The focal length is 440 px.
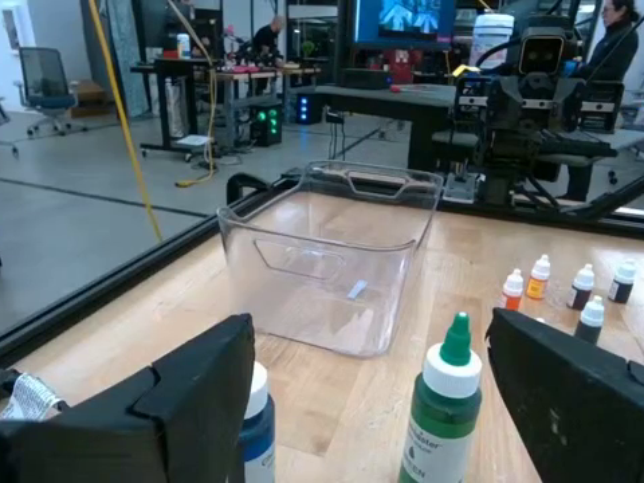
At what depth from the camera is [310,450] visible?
0.281m

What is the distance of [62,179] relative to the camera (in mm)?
3228

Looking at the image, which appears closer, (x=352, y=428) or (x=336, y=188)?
(x=352, y=428)

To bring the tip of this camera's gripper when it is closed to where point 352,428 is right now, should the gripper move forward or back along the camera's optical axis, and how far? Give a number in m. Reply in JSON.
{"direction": "forward", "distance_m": 0.189}

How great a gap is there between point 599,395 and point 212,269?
18.60 inches

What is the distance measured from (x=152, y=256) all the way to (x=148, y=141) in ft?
12.122

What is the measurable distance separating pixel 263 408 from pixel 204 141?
349.7 cm

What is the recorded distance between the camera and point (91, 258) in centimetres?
221.4

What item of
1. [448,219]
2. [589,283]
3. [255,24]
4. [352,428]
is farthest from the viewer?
[255,24]

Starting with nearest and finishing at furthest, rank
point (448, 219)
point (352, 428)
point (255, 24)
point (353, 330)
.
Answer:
point (352, 428)
point (353, 330)
point (448, 219)
point (255, 24)

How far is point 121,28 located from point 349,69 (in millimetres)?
3142

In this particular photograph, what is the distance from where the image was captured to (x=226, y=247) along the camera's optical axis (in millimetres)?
366

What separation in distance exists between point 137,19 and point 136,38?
175mm

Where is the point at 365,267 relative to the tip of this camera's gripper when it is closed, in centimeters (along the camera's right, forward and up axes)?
(2.1, 21.9, 0.0)

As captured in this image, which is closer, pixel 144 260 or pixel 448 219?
pixel 144 260

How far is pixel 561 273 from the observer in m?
0.536

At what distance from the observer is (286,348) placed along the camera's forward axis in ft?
1.235

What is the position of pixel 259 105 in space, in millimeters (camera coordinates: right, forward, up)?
(-540, 3773, 1176)

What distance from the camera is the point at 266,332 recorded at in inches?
15.14

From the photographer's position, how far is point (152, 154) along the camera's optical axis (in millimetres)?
3870

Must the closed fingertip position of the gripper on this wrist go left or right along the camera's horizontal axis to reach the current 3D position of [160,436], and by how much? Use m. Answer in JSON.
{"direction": "left", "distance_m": 0.034}

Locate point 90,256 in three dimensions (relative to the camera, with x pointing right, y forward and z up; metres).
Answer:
(-1.186, 2.229, -0.080)

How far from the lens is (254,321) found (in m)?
0.389

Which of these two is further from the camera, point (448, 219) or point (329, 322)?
point (448, 219)

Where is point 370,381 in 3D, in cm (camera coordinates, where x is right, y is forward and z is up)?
(3.9, 34.3, -11.2)

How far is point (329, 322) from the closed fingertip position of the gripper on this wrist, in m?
0.254

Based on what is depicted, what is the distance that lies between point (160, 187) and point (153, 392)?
10.526 ft
